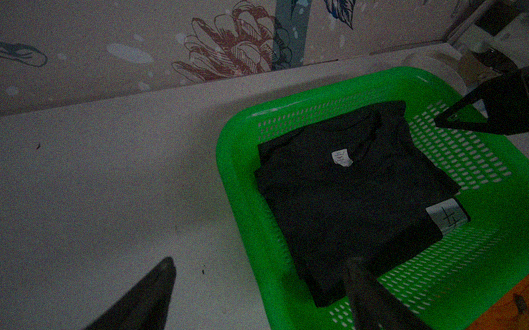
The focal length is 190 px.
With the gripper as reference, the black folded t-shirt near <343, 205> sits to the right.
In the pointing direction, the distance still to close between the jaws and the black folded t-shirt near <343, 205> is 139 millimetres.
